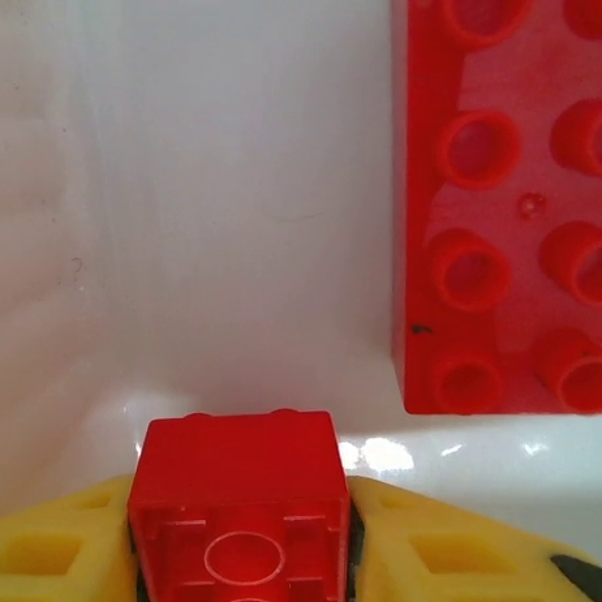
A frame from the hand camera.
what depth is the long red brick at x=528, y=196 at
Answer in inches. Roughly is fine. Approx. 3 inches
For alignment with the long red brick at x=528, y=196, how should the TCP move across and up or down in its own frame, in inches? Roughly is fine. Right 1 inch; up 2 inches
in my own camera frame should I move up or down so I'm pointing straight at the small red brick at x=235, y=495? Up
